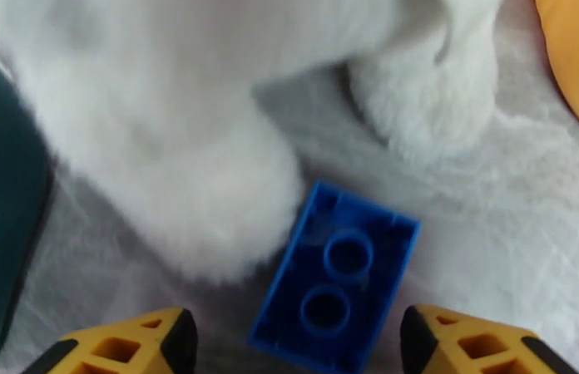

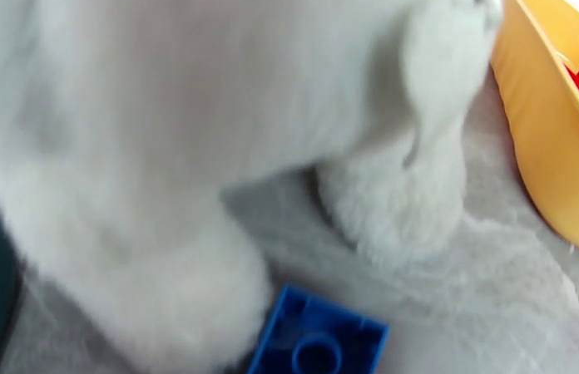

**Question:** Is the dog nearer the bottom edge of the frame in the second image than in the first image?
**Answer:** yes

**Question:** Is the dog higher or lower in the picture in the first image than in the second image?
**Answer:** higher

